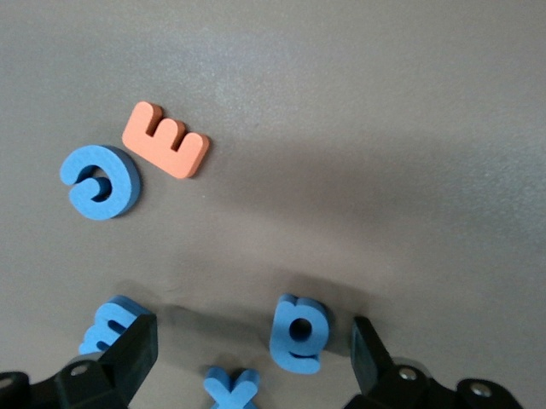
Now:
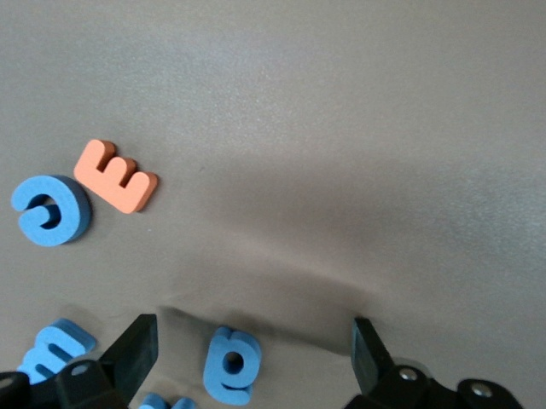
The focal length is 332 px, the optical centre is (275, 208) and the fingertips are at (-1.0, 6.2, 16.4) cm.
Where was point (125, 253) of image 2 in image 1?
[179, 223]
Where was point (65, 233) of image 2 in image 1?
[117, 204]
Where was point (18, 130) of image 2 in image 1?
[60, 101]
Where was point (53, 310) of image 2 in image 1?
[109, 287]
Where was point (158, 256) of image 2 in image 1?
[213, 223]
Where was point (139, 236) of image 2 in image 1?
[193, 203]
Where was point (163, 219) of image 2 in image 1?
[217, 183]
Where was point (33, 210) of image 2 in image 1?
[83, 183]
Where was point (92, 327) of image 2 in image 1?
[149, 302]
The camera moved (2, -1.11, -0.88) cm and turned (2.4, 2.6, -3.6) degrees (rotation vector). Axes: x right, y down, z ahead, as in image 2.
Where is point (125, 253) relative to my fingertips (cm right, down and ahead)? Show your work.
In image 1: (179, 223)
Lens distortion: small
Corrected for the turn = (179, 223) rotated by (-2.4, -2.6, 3.6) degrees = (161, 231)
Parallax in x = 161 - 125 = 36 px
Pixels from centre = 161 - 275 = -114 px
Depth = (focal length · move right - pixels from centre · move ahead) / parallax = (332 · 2 - (-114) · (-0.88)) / 36 = (664 - 100.32) / 36 = 563.68 / 36 = 15.7 cm
Right of the camera = (x - centre x) · depth / focal length = (125 - 275) · 15.7 / 332 = -7.1 cm
Down from the camera = (y - centre y) · depth / focal length = (253 - 208) · 15.7 / 332 = 2.1 cm
From the fingertips = (right, down, depth) - fingertips = (-7.1, 2.1, 15.7) - (-1.0, 6.2, 16.4) = (-6.1, -4.1, -0.7) cm
Would the fingertips close on that exact spot? no
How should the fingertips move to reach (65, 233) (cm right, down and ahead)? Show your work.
In image 1: (117, 204)
Lens distortion: small
Corrected for the turn = (117, 204) rotated by (-2.4, -2.6, 3.6) degrees = (98, 207)
Parallax in x = 98 - 65 = 33 px
Pixels from centre = 98 - 275 = -177 px
Depth = (focal length · move right - pixels from centre · move ahead) / parallax = (332 · 2 - (-177) · (-0.88)) / 33 = (664 - 155.76) / 33 = 508.24 / 33 = 15.4 cm
Right of the camera ≈ -9.9 cm
Down from the camera ≈ 1.2 cm
From the fingertips = (right, down, depth) - fingertips = (-9.9, 1.2, 15.4) - (-1.0, 6.2, 16.4) = (-8.9, -5.0, -1.0) cm
Would the fingertips close on that exact spot? no
